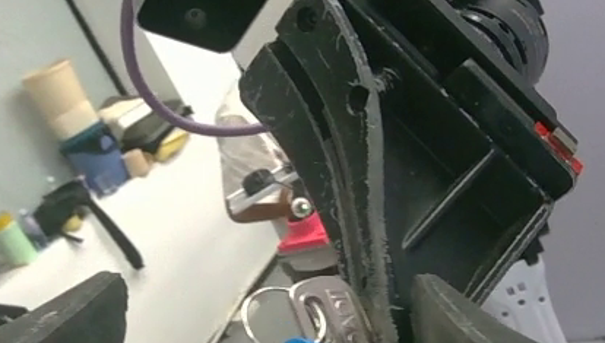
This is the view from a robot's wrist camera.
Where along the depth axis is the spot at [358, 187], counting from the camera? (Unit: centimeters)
Somewhere near 18 centimeters.
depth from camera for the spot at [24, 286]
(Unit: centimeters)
It's about 241 centimeters away.
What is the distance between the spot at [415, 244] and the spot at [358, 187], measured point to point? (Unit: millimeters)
Around 22 millimeters, point to point.
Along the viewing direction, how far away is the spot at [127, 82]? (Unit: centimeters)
I'd say 340 centimeters.
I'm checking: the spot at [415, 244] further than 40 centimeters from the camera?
No
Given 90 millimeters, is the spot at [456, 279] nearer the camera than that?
No
